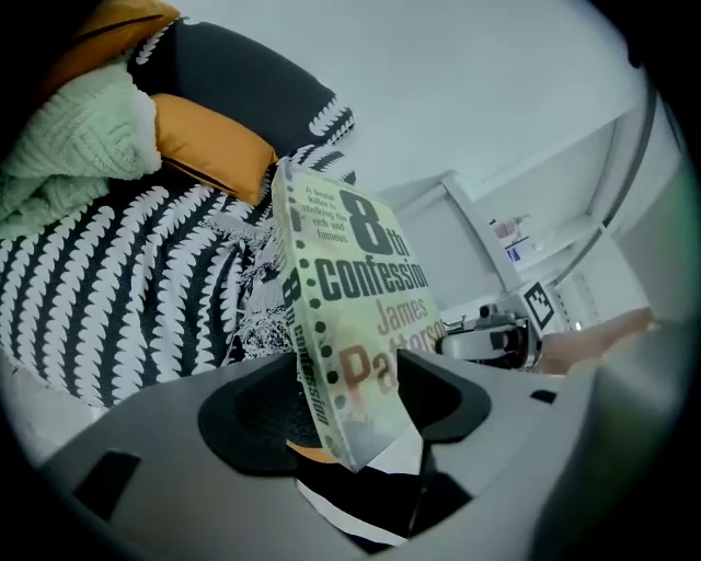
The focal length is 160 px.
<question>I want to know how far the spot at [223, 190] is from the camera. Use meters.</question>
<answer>0.246 meters</answer>
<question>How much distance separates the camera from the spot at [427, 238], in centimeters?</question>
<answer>56.5 centimeters</answer>
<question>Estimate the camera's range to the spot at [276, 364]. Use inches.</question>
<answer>2.7 inches</answer>
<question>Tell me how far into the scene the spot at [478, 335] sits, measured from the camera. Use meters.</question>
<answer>0.131 meters</answer>
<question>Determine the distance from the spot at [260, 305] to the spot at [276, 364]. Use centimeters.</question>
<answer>10.4 centimeters</answer>
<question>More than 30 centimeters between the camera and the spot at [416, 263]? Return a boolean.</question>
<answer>False</answer>
